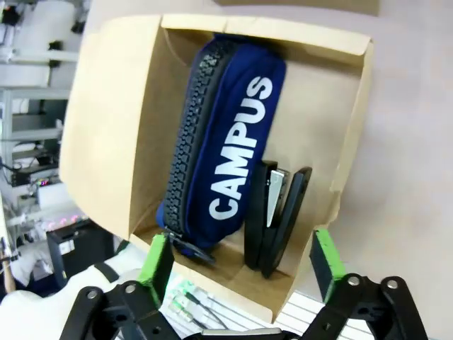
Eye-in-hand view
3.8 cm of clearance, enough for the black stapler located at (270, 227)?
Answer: no
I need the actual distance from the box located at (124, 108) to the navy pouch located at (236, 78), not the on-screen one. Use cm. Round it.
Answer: 12 cm
